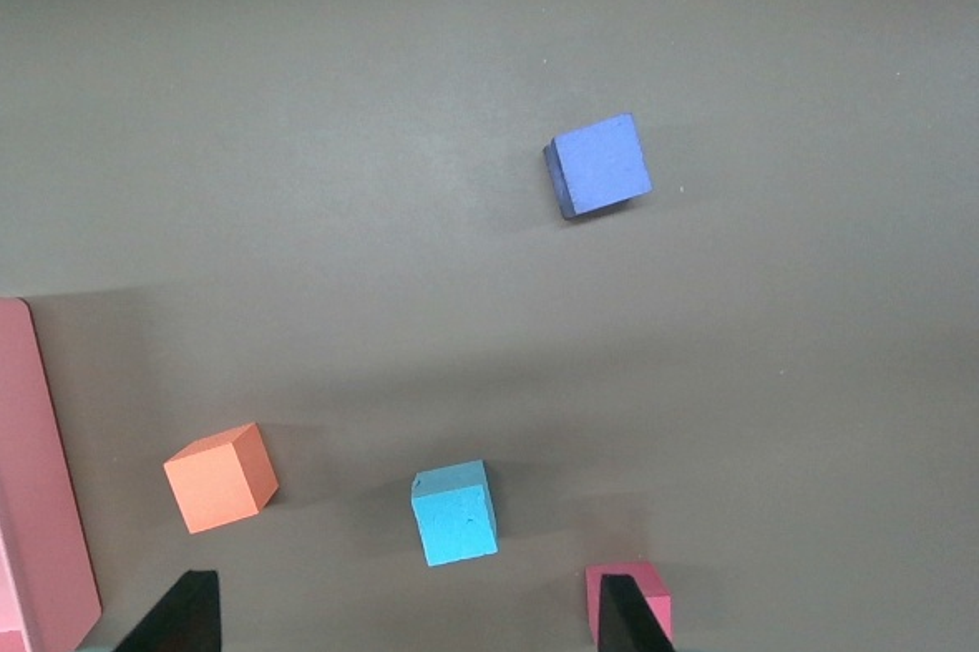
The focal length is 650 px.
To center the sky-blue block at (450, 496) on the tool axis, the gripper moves 0.8 cm right and 8.5 cm down.
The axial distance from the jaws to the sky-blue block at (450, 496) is 33.1 cm.
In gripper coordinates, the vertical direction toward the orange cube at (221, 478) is down.
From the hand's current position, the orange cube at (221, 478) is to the left.
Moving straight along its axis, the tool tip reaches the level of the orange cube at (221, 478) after 33.5 cm.
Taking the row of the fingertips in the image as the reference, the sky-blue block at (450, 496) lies above it.
